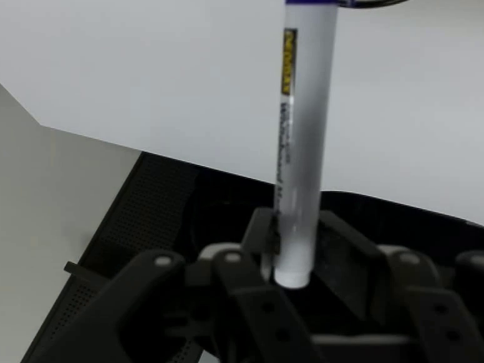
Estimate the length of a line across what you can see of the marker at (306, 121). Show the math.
True size: about 1.4 cm
Edges: (279, 119), (325, 124)
Size in pixels = sqrt((325 - 279)^2 + (124 - 119)^2) = 46 px
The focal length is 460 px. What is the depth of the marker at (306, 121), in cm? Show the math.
Distance from the camera = focal length * true size / size in pixels = 460 * 1.4 / 46 = 14.0 cm
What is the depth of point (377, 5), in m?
0.199
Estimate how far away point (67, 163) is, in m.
1.225
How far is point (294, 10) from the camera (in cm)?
12.9
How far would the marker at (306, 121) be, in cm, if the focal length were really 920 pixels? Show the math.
Distance from the camera = focal length * true size / size in pixels = 920 * 1.4 / 46 = 28.0 cm
